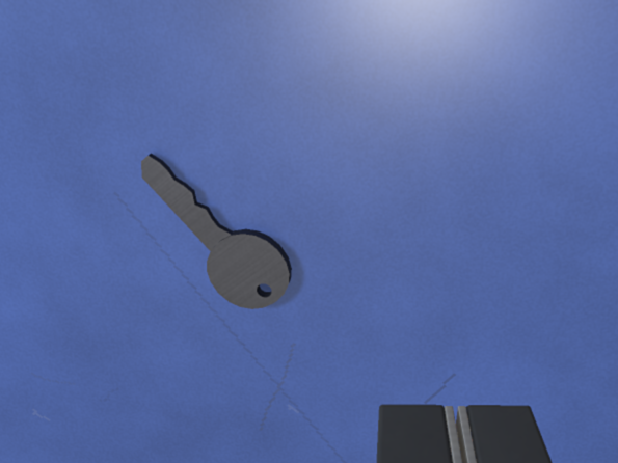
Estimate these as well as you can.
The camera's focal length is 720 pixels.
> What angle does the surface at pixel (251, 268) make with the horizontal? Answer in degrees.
0
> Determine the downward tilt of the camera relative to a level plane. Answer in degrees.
63
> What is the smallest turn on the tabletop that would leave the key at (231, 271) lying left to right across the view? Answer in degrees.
58
